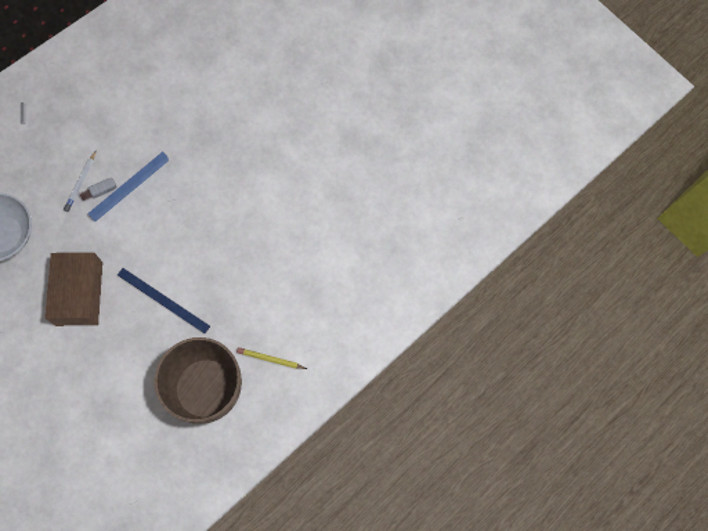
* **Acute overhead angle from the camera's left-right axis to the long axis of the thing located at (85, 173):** 71°
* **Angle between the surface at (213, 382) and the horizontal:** 0°
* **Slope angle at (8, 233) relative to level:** 0°
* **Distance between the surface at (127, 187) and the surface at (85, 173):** 7.2 centimeters
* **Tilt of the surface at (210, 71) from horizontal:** 0°
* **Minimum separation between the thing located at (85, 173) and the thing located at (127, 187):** 3.2 centimeters
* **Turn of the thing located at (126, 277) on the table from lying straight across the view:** 33°
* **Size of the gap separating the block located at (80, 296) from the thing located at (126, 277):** 2.4 centimeters
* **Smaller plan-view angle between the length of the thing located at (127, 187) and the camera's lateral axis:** 45°
